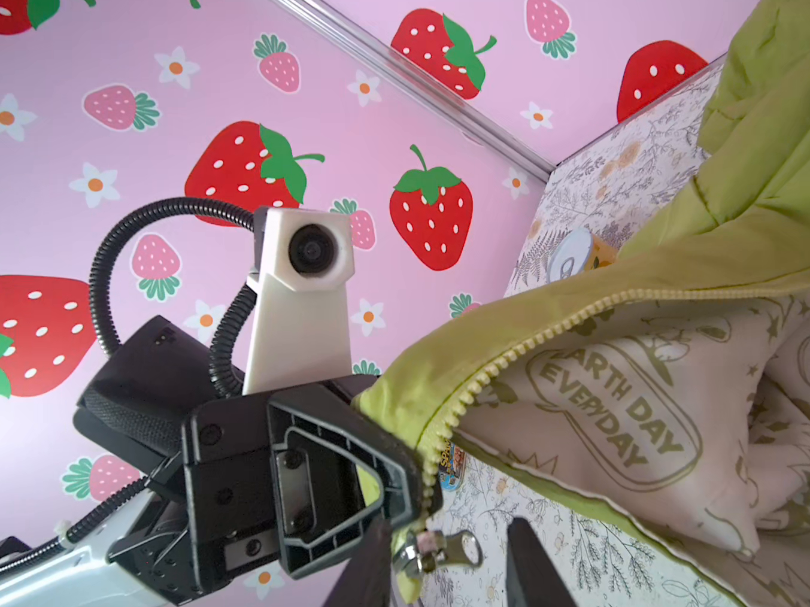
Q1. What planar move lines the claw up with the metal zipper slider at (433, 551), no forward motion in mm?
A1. left 3 mm, then down 17 mm

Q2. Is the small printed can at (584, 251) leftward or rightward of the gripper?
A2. right

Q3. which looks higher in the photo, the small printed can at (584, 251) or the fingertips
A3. the small printed can at (584, 251)

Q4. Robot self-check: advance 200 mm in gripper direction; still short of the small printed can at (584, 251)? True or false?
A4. true

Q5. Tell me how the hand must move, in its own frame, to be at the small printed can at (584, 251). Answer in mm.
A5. right 154 mm, then down 52 mm, then forward 357 mm

